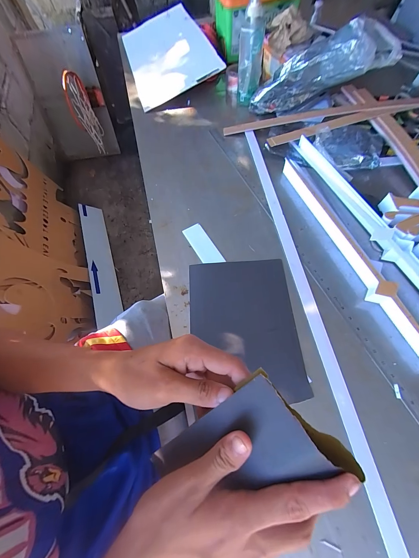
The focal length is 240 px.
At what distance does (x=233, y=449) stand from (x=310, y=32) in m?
1.159

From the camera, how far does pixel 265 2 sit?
0.809 metres

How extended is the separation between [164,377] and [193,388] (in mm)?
25

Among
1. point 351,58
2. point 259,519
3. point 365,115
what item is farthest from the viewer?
point 365,115

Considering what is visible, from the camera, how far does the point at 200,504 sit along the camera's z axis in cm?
16.0

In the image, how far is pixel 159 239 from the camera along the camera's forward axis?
62.4 centimetres

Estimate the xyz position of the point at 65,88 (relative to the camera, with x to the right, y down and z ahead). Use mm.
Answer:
(-972, -1287, 1607)

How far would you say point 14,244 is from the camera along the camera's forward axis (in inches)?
41.45

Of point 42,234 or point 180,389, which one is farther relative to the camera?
point 42,234

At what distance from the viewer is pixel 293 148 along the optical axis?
29.52 inches

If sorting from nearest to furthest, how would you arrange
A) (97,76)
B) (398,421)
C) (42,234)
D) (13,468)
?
(13,468)
(398,421)
(42,234)
(97,76)

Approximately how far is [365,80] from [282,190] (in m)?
0.557

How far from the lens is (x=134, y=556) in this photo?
0.507 feet

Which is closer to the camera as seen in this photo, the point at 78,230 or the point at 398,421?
the point at 398,421

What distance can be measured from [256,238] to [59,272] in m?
1.116

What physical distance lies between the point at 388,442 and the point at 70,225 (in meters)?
1.806

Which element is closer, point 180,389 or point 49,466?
point 180,389

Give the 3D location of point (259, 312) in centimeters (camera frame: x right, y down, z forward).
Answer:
(11.8, 7.8, 55.6)

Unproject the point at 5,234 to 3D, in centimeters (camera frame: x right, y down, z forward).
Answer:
(-87.7, -19.2, 102.2)

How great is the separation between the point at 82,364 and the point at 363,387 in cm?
51.6

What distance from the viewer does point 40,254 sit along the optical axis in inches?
46.90

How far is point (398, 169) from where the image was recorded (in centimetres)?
69.3

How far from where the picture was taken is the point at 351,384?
1.594 ft
